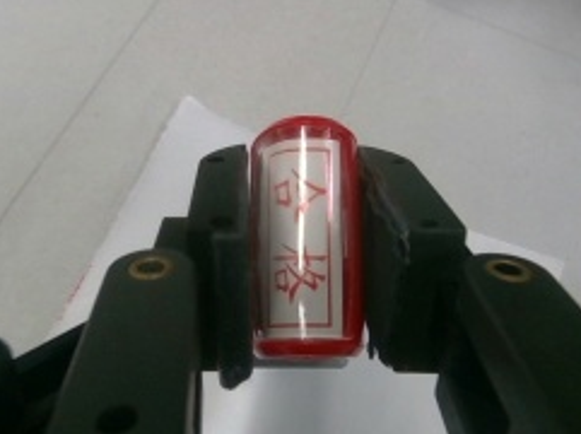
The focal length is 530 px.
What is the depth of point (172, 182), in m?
0.185
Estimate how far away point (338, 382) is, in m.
0.166
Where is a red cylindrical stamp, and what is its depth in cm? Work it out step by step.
Location: (304, 206)
Opposite edges: (300, 116), (310, 357)
Size in the image = √((310 − 300)² + (357 − 116)²) = 241 px
True size ≈ 4.7 cm
Depth = focal length × true size ÷ size in the image = 530 × 4.7 ÷ 241 = 10.3 cm
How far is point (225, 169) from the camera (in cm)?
10.3
